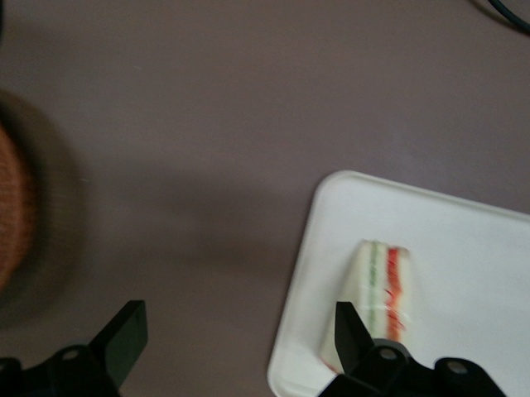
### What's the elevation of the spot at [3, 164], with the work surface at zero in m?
about 0.057 metres

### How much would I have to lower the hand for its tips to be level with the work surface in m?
about 0.192 metres

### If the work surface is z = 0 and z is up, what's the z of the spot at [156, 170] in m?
about 0.000 metres

